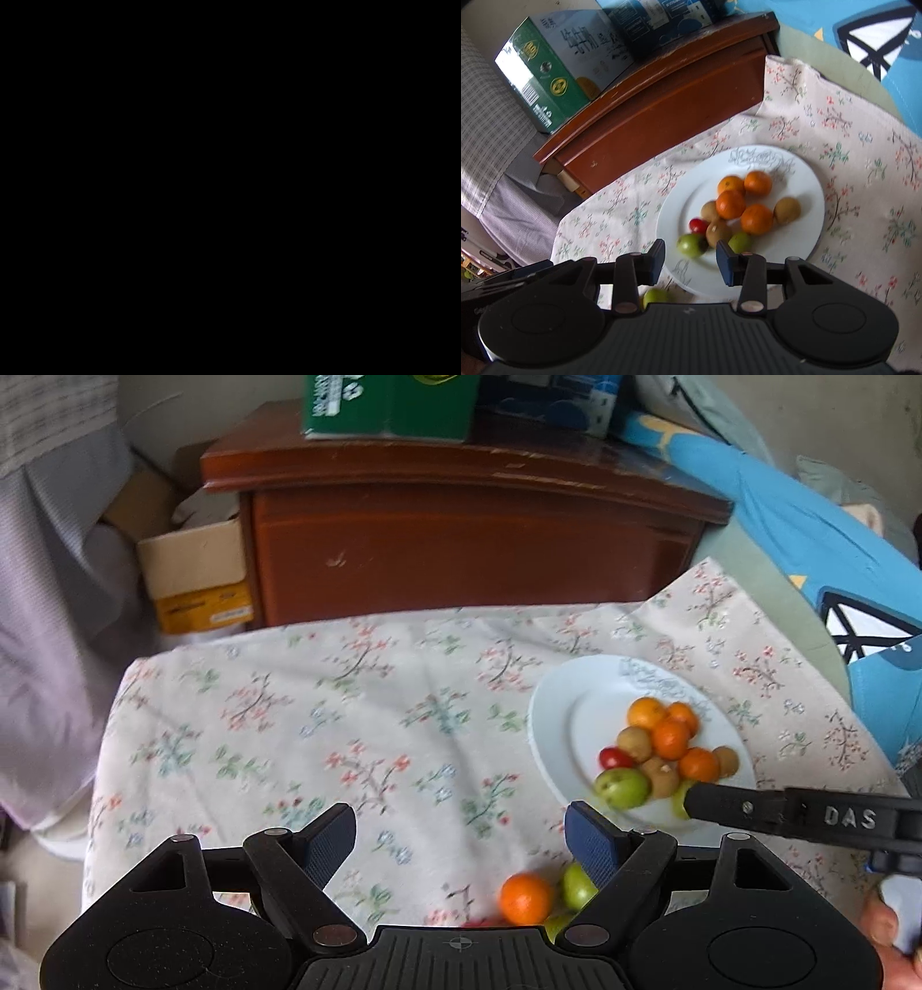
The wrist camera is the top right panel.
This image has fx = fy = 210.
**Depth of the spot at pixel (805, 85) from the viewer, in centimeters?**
24.6 cm

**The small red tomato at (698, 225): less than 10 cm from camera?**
no

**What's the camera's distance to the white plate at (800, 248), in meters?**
0.177 m

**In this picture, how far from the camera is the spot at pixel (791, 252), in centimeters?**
18.0 cm

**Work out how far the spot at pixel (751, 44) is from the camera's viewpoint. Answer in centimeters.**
26.4 cm

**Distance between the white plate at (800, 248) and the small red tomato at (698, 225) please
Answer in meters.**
0.115 m

